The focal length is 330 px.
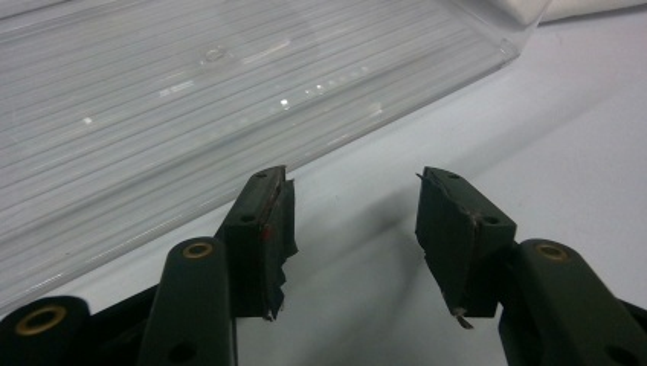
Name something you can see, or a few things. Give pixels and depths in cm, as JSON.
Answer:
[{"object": "tray", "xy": [191, 98], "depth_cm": 14.9}]

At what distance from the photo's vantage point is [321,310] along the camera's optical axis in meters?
0.100

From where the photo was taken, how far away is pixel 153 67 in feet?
0.527

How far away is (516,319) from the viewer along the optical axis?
6.5 centimetres

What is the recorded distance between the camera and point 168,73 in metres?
0.158

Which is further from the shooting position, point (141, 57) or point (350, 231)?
point (141, 57)

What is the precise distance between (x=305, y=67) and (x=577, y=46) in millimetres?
136

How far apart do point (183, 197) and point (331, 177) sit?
56 mm

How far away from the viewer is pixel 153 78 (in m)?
0.156

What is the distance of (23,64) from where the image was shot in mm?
161

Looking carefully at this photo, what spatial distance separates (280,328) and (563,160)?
12.3cm

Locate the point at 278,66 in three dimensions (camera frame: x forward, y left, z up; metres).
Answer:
(0.161, 0.022, 0.057)

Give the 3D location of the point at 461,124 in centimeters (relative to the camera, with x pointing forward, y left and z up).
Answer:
(14.0, -5.8, 2.5)

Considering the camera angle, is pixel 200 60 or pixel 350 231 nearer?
pixel 350 231

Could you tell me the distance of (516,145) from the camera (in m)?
0.133

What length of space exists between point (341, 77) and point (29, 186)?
0.136m

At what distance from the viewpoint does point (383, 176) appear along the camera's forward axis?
126mm

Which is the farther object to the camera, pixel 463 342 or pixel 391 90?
pixel 391 90
